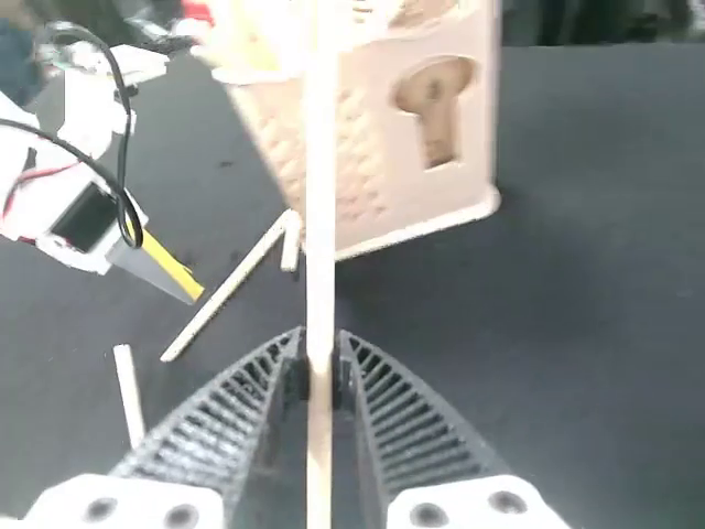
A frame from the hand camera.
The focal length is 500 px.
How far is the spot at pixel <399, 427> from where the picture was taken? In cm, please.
9.6 cm or so.

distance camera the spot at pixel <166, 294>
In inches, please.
15.1 in from the camera.

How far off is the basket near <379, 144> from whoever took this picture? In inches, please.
Estimated at 10.7 in.

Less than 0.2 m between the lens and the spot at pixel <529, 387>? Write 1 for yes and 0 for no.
0

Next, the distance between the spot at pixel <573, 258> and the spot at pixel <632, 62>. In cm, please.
Approximately 18.5 cm.

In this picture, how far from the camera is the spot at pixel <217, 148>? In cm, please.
46.8 cm, roughly.

